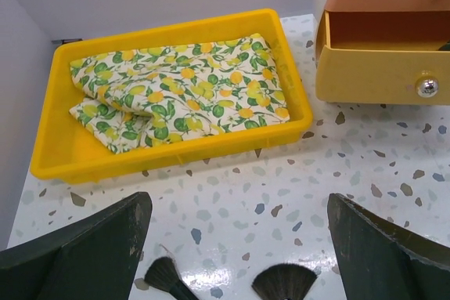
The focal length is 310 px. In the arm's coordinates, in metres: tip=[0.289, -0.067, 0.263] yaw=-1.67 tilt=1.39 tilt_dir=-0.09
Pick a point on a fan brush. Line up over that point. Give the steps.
Fan brush: pixel (282, 286)
Spot straight below the gripper: (263, 279)
Offset right in the image ≈ 0.023 m
Offset up in the image ≈ -0.008 m
Image right, in the arm's axes = (cos(yaw), sin(yaw)) = (cos(-1.67), sin(-1.67)) = (-0.099, -0.995)
Image up, in the arm's axes = (-sin(yaw), cos(yaw)) = (0.995, -0.099)
Move = offset right × image right + offset up × image up = 0.023 × (-0.099, -0.995) + (-0.008) × (0.995, -0.099) = (-0.010, -0.022) m
Target = tip + move = (0.289, -0.067) + (-0.010, -0.022) = (0.279, -0.089) m
Distance to move = √((-0.010)² + (-0.022)²) = 0.024 m
Lined up already (within 0.02 m)? 0.024 ≥ 0.02, so no
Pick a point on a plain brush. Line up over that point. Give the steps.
Plain brush: pixel (162, 276)
Spot straight below the gripper: (263, 279)
Offset right in the image ≈ -0.119 m
Offset up in the image ≈ 0.004 m
Image right, in the arm's axes = (cos(yaw), sin(yaw)) = (cos(-1.67), sin(-1.67)) = (-0.099, -0.995)
Image up, in the arm's axes = (-sin(yaw), cos(yaw)) = (0.995, -0.099)
Move = offset right × image right + offset up × image up = -0.119 × (-0.099, -0.995) + 0.004 × (0.995, -0.099) = (0.016, 0.118) m
Target = tip + move = (0.289, -0.067) + (0.016, 0.118) = (0.305, 0.051) m
Distance to move = √(0.016² + 0.118²) = 0.119 m
Lined up already (within 0.02 m)? 0.119 ≥ 0.02, so no
